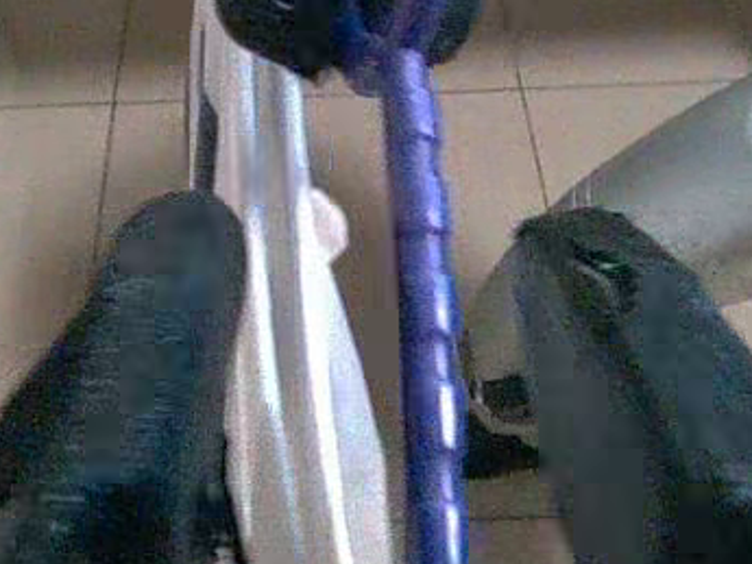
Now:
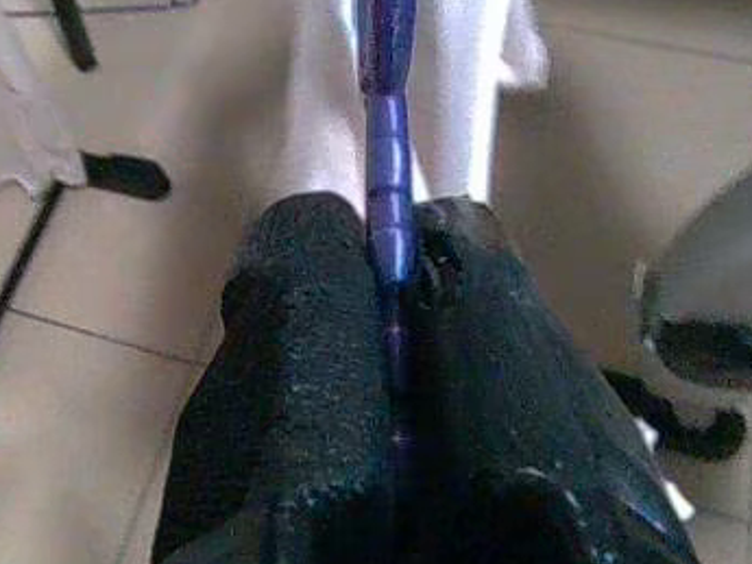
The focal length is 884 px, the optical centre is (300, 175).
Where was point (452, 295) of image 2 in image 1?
on the gripper
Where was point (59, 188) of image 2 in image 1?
out of view
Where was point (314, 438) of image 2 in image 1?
on the gripper
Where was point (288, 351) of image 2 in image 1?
on the gripper
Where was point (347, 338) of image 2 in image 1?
on the gripper
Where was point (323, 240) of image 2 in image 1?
on the gripper
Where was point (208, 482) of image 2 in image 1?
on the gripper
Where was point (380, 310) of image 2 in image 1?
on the gripper
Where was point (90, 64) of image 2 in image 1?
out of view
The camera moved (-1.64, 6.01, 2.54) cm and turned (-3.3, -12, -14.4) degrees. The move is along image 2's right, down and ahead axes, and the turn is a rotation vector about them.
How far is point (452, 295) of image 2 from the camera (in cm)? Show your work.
Same point in image 1: it moves with the camera, so can't triangulate
Estimated depth ≈ 7.5 cm
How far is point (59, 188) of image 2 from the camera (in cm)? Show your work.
Same point in image 1: out of view, so can't triangulate
Estimated depth ≈ 107.3 cm
